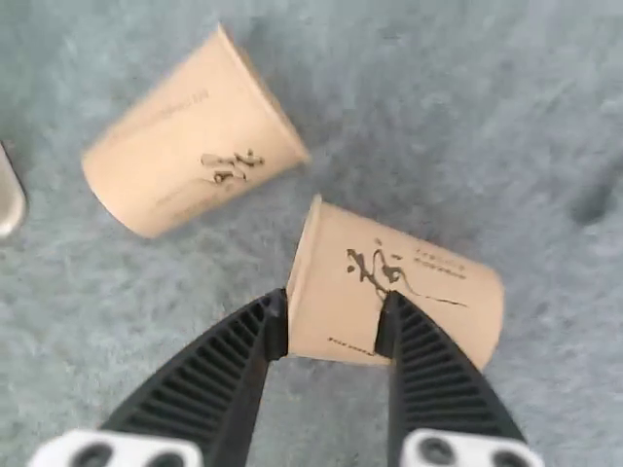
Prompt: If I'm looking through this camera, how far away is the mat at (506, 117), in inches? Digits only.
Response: 9.4

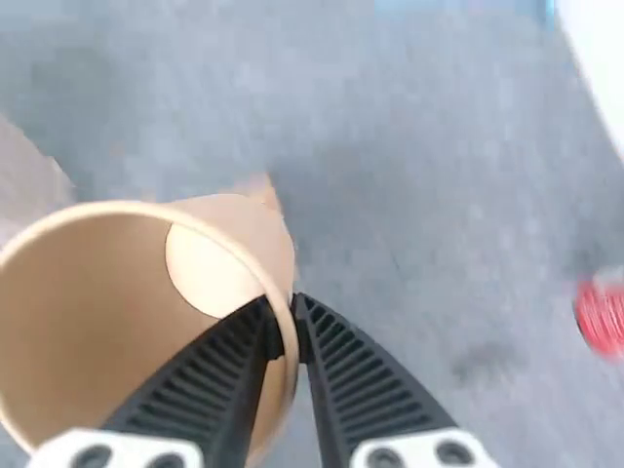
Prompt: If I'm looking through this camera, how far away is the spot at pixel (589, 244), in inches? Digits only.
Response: 15.6

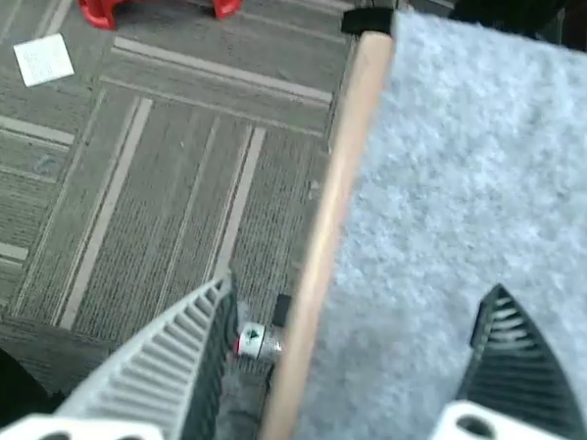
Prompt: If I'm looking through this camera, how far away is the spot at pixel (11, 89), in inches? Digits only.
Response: 35.7

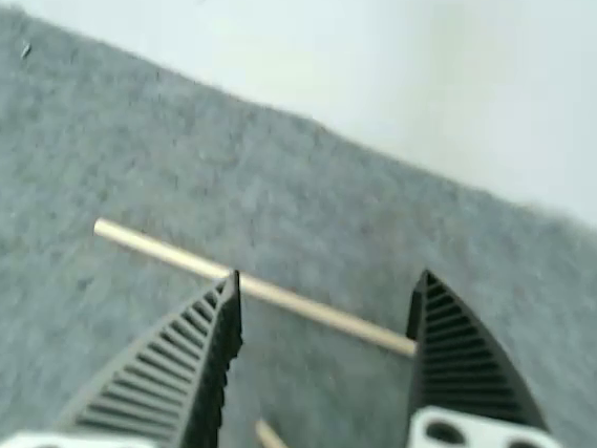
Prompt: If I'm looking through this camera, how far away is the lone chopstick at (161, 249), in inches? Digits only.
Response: 8.4

